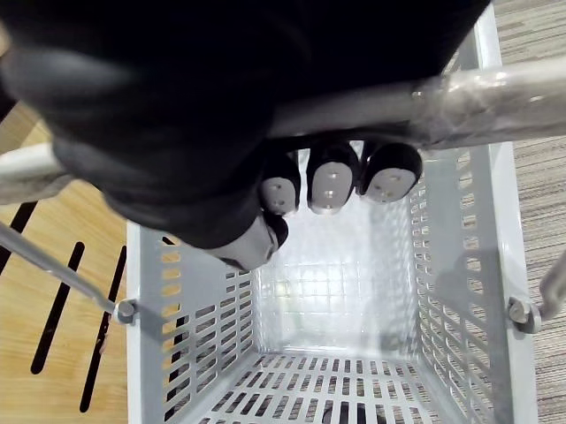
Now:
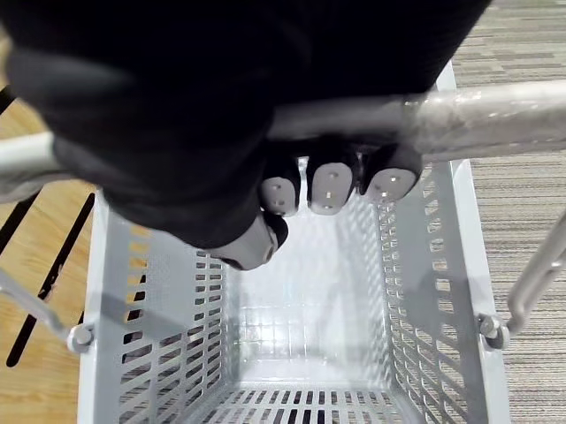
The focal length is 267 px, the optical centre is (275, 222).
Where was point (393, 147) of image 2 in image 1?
on the gripper
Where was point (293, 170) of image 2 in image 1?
on the gripper
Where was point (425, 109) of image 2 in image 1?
moved
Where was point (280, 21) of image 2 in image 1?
on the gripper
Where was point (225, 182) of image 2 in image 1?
on the gripper
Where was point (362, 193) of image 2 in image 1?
on the gripper
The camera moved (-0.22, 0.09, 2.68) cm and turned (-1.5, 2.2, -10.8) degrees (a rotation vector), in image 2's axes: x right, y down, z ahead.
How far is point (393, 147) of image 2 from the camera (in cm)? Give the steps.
In image 1: it moves with the camera, so can't triangulate
Depth ≈ 7.5 cm
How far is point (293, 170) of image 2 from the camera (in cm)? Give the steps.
In image 1: it moves with the camera, so can't triangulate
Depth ≈ 8.7 cm
